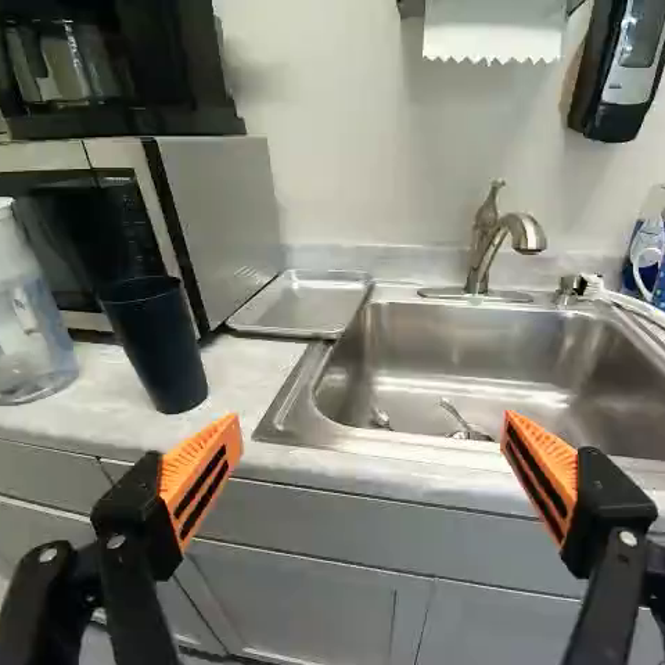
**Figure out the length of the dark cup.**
17.7 centimeters

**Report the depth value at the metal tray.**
74.6 centimeters

